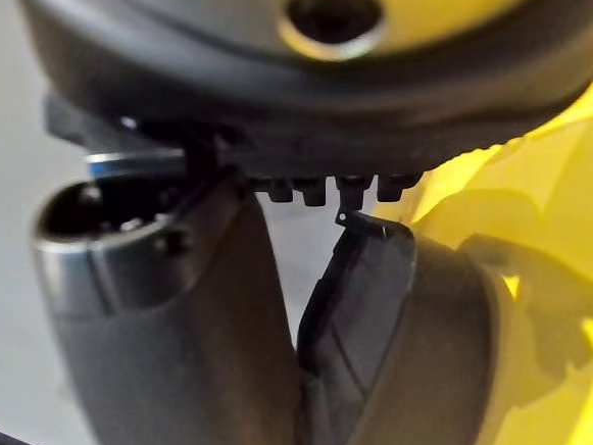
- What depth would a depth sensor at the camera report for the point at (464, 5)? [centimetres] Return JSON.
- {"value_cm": 4.4}
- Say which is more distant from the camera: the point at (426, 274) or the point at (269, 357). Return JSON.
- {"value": "point at (426, 274)"}
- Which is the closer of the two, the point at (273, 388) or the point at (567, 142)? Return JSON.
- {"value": "point at (273, 388)"}
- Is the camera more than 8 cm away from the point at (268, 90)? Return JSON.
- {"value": false}
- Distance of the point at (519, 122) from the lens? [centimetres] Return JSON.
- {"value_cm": 6.2}
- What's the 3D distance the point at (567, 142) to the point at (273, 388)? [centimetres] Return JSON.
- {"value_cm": 12.2}
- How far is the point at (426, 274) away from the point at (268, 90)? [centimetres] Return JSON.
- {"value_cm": 6.7}
